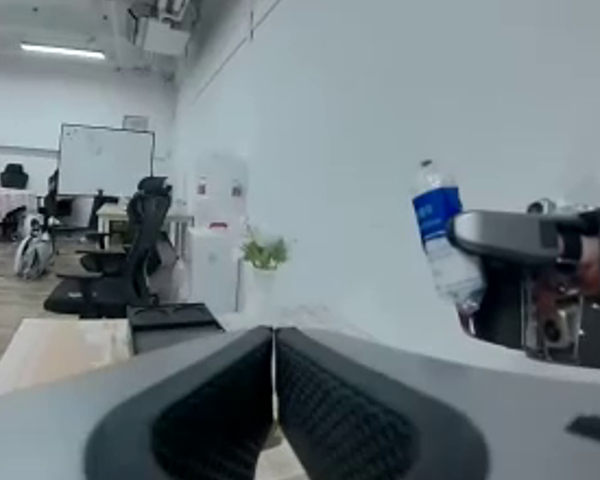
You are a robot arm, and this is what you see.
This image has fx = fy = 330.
<question>camera to the surface at (164, 31) distance pls
A rough figure will do.</question>
<answer>around 3.1m</answer>
<question>So how far away from us is the surface at (225, 156) in this picture? A rough figure will do.</question>
<answer>around 1.9m</answer>
<question>quick check: the surface at (116, 326) or the surface at (350, 291) closer to cam?</question>
<answer>the surface at (116, 326)</answer>
<question>Say how far the surface at (164, 31) is from the surface at (162, 149). A rough figure will do.</question>
<answer>around 2.7m</answer>
<question>Determine whether the surface at (308, 228) is located at a distance greater than 0.9m from the camera.</question>
<answer>yes</answer>
<question>Determine whether the surface at (162, 149) or the surface at (540, 210) is closer to the camera.</question>
<answer>the surface at (540, 210)</answer>
<question>The surface at (225, 156) to the surface at (116, 326), how far? A rough figure will do.</question>
<answer>around 1.3m</answer>
